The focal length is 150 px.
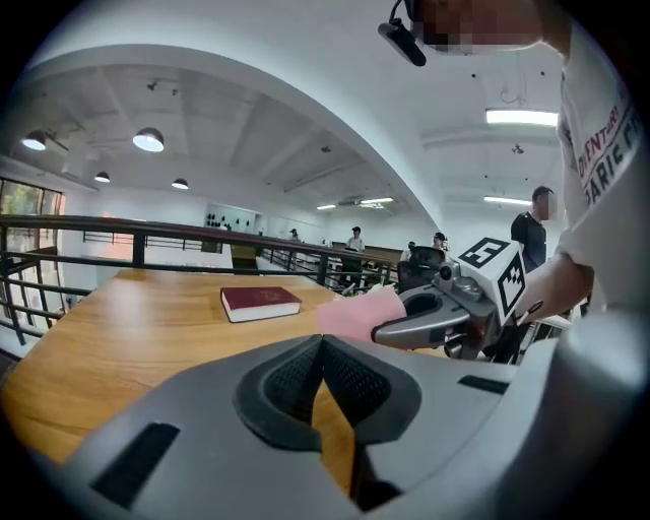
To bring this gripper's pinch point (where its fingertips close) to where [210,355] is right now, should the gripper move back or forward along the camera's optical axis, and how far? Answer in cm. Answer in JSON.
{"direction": "forward", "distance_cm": 10.9}

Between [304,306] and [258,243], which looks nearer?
[304,306]

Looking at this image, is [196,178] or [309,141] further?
[196,178]

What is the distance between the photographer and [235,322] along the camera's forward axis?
1.135 feet

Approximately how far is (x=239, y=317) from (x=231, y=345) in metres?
0.093

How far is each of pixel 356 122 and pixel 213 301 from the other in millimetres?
1748

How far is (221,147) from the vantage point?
336.2 centimetres

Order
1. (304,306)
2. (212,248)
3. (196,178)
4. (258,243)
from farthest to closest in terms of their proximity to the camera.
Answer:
1. (212,248)
2. (196,178)
3. (258,243)
4. (304,306)

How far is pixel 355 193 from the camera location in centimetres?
525.1

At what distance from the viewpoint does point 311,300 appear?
631 mm

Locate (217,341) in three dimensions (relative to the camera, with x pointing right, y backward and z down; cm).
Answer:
(-21.6, -26.3, 16.8)

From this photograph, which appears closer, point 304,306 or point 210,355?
point 210,355

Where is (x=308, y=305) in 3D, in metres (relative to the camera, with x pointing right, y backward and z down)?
(-0.051, -0.572, 0.169)

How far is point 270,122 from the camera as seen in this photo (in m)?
2.518

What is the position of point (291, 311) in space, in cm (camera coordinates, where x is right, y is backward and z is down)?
(-9.3, -46.4, 15.8)

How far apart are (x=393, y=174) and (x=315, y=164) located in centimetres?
302.9

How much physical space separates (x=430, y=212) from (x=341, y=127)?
2737mm

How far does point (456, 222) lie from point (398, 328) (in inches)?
216.37

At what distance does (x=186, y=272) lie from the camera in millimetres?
602

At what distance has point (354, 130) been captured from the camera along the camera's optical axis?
112.9 cm

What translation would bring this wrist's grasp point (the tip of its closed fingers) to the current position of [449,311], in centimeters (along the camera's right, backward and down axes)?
(12.6, -1.9, -0.1)

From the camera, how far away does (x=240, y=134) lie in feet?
9.472

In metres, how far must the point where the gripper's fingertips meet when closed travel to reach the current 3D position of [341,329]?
0.062

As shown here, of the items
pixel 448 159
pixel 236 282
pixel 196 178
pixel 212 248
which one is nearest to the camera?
pixel 236 282

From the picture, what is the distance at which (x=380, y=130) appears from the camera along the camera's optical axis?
1.393 m

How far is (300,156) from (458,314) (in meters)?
4.724

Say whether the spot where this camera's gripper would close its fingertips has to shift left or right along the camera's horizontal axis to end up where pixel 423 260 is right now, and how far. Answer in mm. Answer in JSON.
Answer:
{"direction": "right", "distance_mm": 877}
